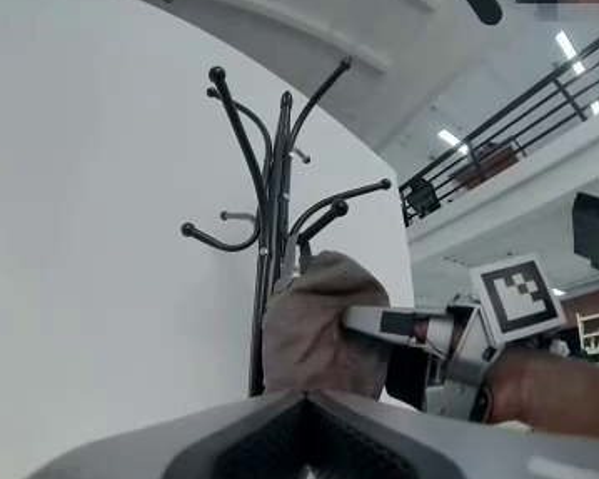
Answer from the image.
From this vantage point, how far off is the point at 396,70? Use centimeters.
401.5 centimeters
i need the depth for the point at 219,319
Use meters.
0.564 meters
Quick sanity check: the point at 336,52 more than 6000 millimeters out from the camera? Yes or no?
No
